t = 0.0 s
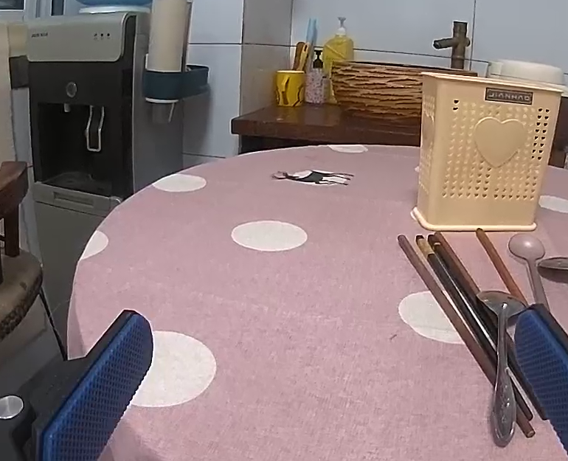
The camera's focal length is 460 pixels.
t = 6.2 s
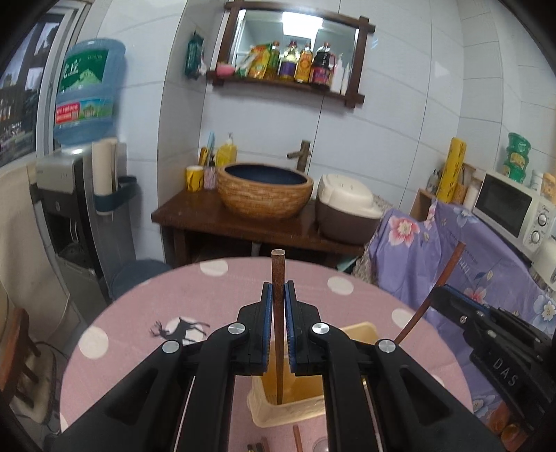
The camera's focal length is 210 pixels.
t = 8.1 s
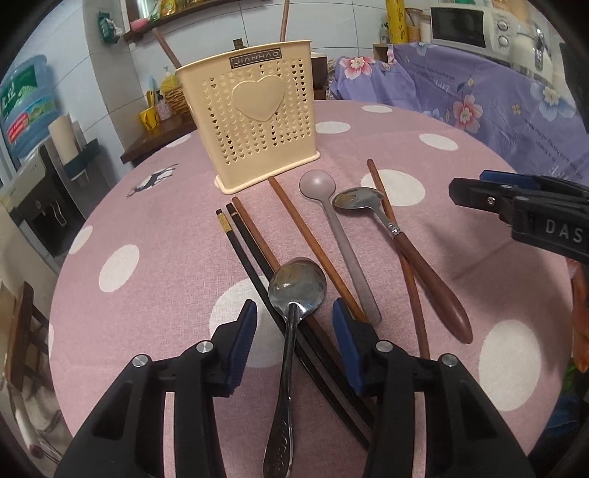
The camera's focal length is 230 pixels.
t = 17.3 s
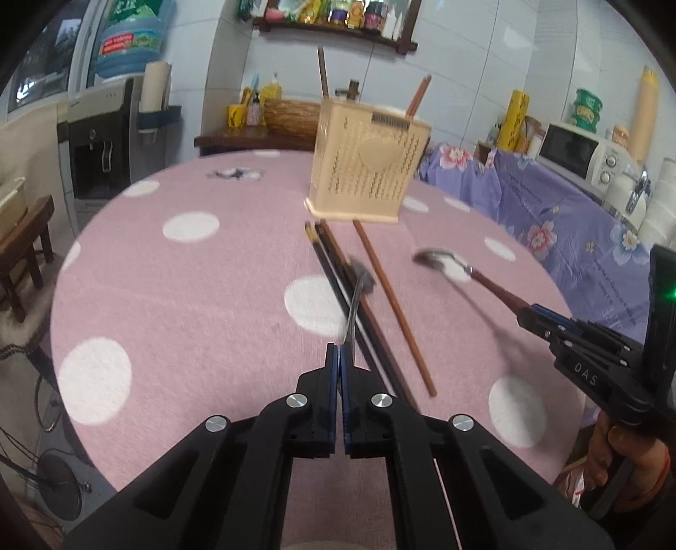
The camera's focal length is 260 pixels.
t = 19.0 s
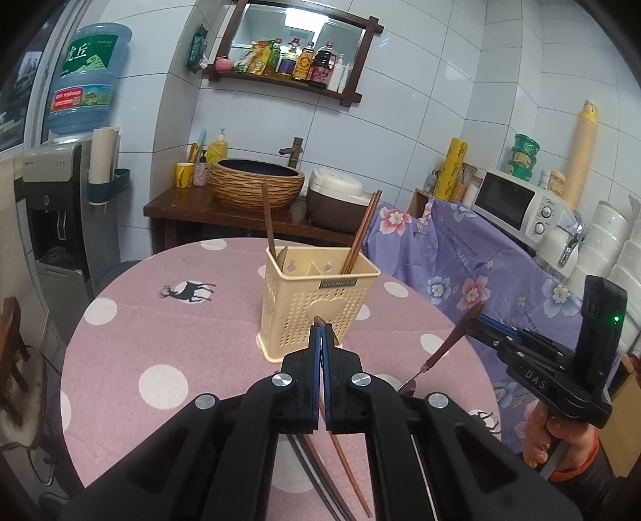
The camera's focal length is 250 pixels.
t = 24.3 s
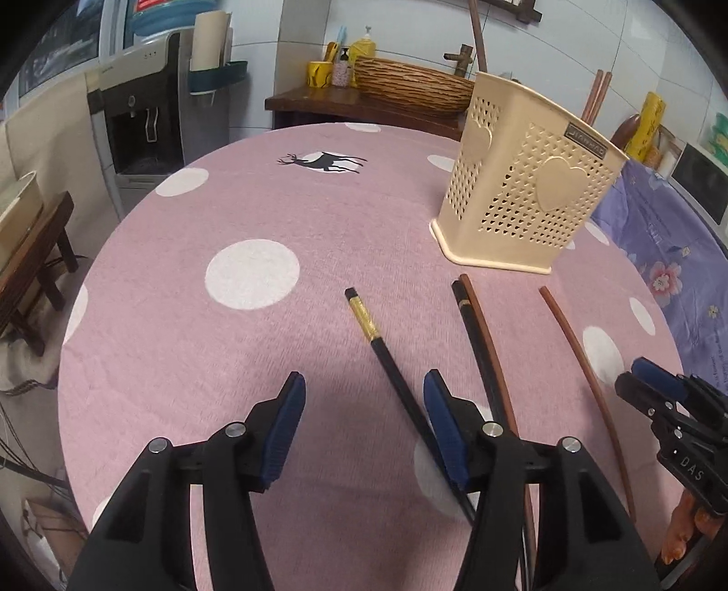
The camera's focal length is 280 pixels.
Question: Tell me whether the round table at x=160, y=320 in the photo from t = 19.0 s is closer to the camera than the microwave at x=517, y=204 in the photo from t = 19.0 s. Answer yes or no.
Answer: Yes.

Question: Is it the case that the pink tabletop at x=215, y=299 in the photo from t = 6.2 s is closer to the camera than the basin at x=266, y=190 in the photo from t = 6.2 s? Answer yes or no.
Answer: Yes.

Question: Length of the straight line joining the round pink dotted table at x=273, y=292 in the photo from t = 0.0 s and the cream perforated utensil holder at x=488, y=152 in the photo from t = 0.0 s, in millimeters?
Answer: 252 millimetres.

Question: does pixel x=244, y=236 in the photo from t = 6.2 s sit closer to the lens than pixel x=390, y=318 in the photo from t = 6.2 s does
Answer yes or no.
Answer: No.

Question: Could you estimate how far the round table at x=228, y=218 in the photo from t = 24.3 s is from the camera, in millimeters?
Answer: 221 millimetres.

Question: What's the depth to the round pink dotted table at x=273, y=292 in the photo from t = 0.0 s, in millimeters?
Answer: 331 millimetres.

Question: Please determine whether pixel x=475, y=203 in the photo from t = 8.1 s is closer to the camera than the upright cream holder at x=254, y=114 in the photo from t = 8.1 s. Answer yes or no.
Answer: Yes.

